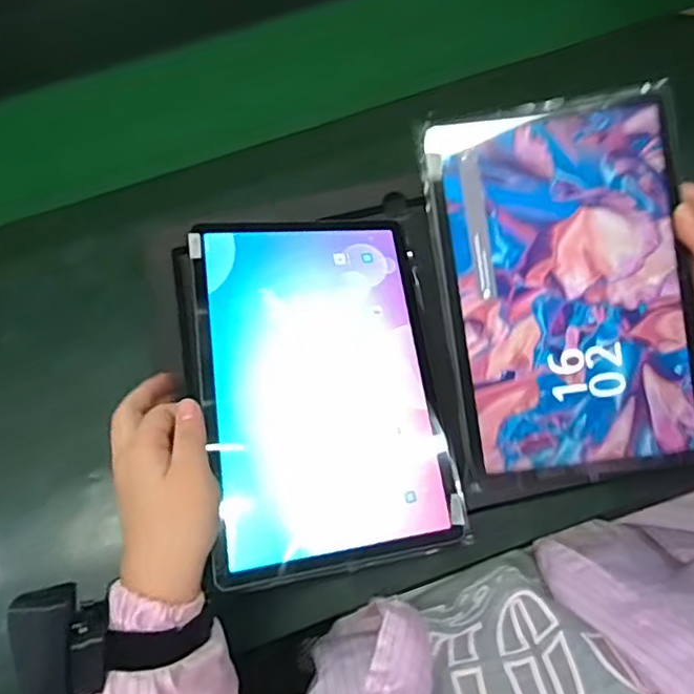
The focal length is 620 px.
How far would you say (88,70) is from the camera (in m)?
0.664

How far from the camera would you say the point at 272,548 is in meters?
0.413

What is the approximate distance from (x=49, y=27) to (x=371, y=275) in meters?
0.430

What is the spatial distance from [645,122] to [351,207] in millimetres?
233

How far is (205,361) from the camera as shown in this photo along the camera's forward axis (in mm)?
441

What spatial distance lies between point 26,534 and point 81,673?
19.1 centimetres

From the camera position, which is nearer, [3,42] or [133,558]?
[133,558]

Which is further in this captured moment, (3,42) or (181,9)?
(181,9)

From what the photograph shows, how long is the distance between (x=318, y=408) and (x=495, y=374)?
0.127 meters

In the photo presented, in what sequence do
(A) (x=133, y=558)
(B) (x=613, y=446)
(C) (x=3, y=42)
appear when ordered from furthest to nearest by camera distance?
(C) (x=3, y=42) > (B) (x=613, y=446) > (A) (x=133, y=558)

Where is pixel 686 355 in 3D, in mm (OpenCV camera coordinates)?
(232, 5, 405)

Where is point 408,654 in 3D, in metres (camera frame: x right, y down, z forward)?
(0.032, 0.150, 0.317)

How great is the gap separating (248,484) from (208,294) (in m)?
0.136

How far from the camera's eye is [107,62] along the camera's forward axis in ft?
2.209

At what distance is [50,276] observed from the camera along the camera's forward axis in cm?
56.1

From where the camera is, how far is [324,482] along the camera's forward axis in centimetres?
43.5

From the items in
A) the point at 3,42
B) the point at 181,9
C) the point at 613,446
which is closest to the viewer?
the point at 613,446

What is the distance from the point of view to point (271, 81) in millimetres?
756

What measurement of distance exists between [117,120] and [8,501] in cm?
39.8

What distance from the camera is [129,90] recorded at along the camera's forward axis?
2.272 ft

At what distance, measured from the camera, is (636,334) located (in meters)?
0.411

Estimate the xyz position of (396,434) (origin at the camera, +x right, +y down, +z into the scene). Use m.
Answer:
(0.037, 0.062, 0.455)

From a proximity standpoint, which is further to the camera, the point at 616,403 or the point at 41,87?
the point at 41,87
